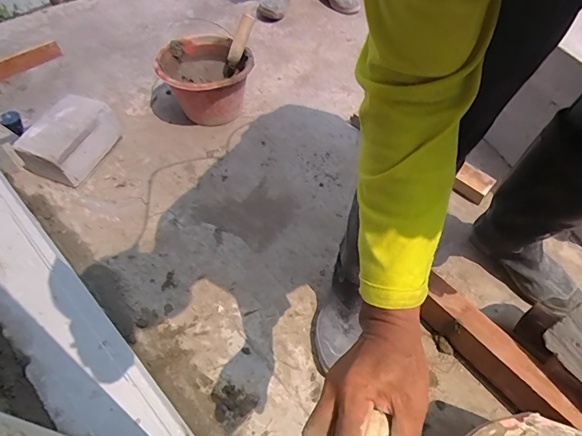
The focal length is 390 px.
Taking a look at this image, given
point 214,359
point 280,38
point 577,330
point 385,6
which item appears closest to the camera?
point 385,6

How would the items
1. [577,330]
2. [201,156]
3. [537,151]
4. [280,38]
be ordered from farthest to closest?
1. [280,38]
2. [201,156]
3. [537,151]
4. [577,330]

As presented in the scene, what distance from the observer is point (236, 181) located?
96.2 cm

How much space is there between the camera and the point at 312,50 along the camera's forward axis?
4.276 feet

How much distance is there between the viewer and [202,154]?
101.4 centimetres

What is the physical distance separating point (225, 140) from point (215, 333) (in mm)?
520

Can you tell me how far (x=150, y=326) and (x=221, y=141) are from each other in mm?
507

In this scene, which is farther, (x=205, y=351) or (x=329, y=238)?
(x=329, y=238)

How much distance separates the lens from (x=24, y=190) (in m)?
0.975

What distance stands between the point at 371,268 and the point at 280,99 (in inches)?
34.95

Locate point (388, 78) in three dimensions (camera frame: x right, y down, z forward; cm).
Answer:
(7.5, -10.6, 30.1)

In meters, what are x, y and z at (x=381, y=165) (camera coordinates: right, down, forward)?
(0.076, -0.044, 0.330)

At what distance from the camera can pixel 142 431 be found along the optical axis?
43.6cm

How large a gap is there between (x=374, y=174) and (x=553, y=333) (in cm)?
45.0

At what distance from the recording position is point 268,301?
2.509 feet

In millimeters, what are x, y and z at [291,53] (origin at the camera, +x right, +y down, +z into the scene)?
(3, -531, 1274)

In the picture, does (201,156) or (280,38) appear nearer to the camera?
(201,156)

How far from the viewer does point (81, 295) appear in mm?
546

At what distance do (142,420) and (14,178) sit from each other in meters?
0.835

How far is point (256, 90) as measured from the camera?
1155 millimetres

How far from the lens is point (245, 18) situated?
98.2cm

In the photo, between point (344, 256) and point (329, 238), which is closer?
point (344, 256)

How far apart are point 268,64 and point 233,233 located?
25.11 inches
